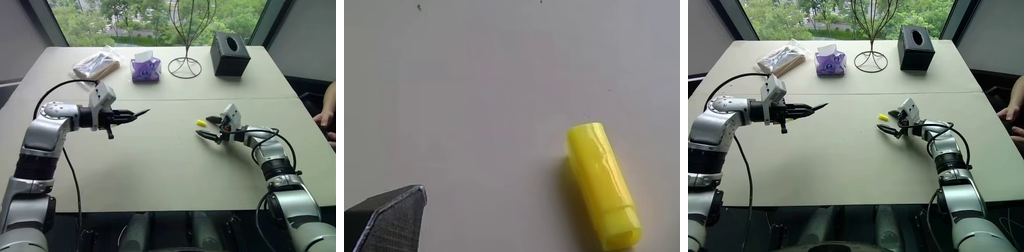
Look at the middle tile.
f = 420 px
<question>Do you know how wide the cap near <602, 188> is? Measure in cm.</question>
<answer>1.1 cm.</answer>
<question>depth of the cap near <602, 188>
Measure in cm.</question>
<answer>9.6 cm.</answer>
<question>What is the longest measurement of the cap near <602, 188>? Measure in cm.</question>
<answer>3.2 cm.</answer>
